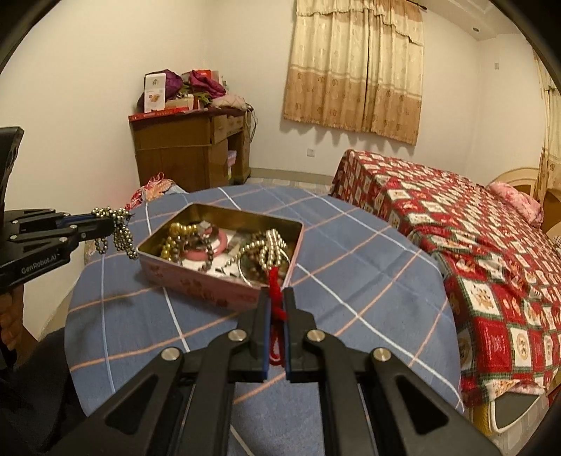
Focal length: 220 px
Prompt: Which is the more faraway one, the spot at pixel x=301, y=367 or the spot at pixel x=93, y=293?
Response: spot at pixel x=93, y=293

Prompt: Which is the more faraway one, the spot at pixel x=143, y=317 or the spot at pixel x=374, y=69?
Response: spot at pixel x=374, y=69

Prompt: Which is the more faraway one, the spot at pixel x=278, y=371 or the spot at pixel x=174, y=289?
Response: spot at pixel x=174, y=289

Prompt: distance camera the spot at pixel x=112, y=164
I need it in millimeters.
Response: 959

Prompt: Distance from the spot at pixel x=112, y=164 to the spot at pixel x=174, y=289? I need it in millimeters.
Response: 1218

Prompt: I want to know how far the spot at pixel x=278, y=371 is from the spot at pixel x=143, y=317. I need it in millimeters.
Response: 164

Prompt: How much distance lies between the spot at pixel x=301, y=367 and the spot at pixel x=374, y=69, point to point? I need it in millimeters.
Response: 2481

